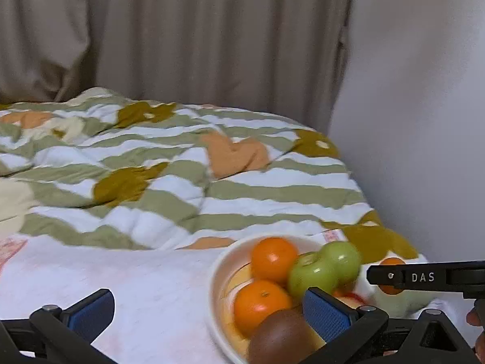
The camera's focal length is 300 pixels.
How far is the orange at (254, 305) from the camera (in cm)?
29.5
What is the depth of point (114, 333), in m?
0.286
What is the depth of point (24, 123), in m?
0.880
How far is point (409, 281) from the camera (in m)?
0.183
